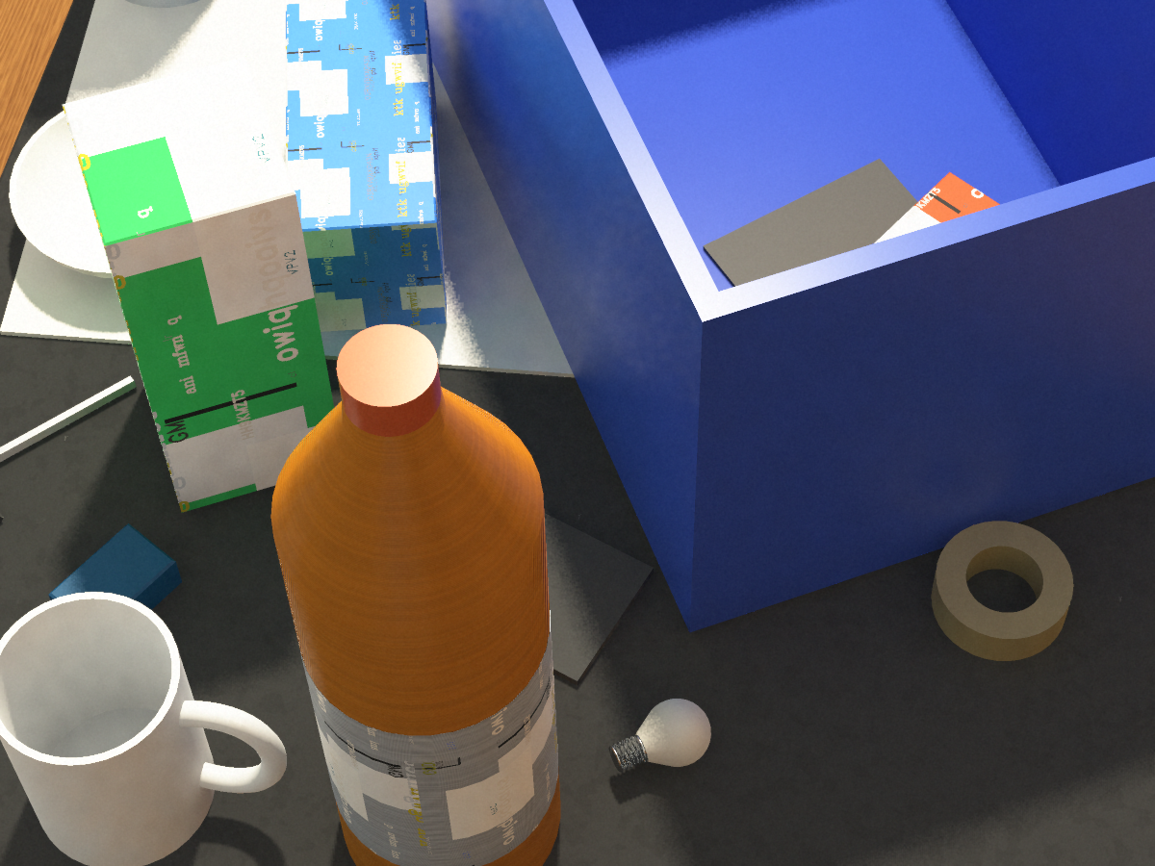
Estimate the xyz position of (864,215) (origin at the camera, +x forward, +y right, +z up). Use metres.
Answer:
(1.138, 0.133, 0.101)

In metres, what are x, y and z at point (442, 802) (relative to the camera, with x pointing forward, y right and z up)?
(0.875, -0.048, -0.132)

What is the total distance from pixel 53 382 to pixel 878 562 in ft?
1.240

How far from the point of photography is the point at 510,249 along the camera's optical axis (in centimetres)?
113.8

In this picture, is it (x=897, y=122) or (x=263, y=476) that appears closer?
(x=263, y=476)

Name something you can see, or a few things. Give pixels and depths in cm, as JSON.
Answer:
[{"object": "bottle", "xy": [423, 615], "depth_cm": 76.5}]

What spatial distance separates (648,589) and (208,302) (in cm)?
22.7

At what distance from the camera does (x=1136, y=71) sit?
3.398 ft

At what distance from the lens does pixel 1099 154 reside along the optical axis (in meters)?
1.096

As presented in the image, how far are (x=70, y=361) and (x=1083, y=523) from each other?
0.457 meters

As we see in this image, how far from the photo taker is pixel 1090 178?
873 millimetres

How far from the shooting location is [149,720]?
100.5cm

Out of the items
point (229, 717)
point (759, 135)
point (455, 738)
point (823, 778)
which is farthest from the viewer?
point (759, 135)

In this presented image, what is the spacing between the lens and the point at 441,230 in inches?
44.07

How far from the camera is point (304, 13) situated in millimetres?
1121

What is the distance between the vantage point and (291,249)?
3.090ft

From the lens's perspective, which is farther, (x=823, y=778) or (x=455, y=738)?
(x=823, y=778)

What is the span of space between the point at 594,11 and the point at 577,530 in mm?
301
